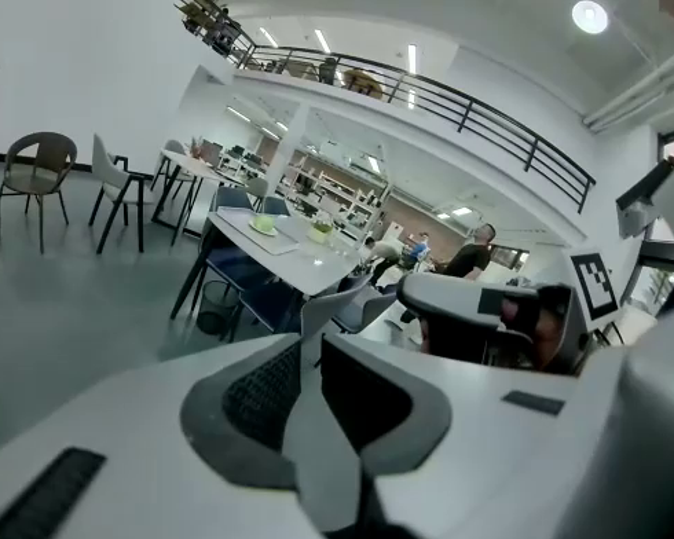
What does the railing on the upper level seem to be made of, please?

It seems to be made of metal.

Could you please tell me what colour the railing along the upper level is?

The railing is black.

Which one is more distant from the lens: the point at column 432, row 367 or the point at column 263, row 224?

The point at column 263, row 224

How far would I have to move to get from the table at column 299, row 266 to the point at column 263, row 224 in a straight line in millimeters?

About 278 millimeters

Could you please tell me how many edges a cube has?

12 edges

how far away is the table at column 299, row 266 from the camera in this shot
I need it in millimeters.

About 869 millimeters

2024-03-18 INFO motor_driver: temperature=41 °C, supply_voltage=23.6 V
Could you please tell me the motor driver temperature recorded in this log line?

41 °C

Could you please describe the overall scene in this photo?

This is a bright, open indoor space with white walls, several tables and chairs, and an upper level behind a railing. A few people are in the background near shelves and desks. A gripper is visible in the foreground above a pale surface.

